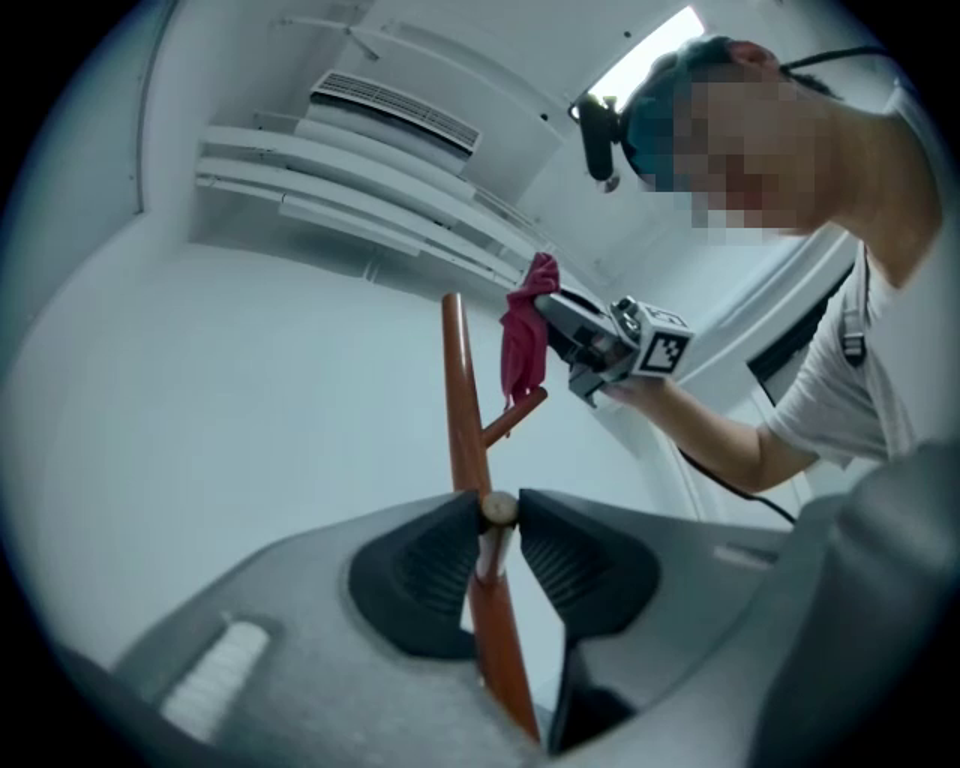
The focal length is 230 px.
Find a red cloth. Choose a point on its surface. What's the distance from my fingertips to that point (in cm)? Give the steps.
Where the fingertips would meet: pixel (503, 485), depth ≈ 11.0 cm
Red cloth: pixel (525, 326), depth ≈ 24.2 cm
Ahead = object depth − fingertip depth = 24.2 − 11.0 = 13.2 cm
Right of the fingertips ≈ 3.4 cm
Down from the fingertips ≈ -11.4 cm
Distance = √(ahead² + right² + down²) = √(13.2² + 3.4² + (-11.4)²) = 17.8 cm
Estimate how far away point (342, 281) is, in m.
1.024
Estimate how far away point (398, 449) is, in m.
0.746
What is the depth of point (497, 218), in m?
1.260
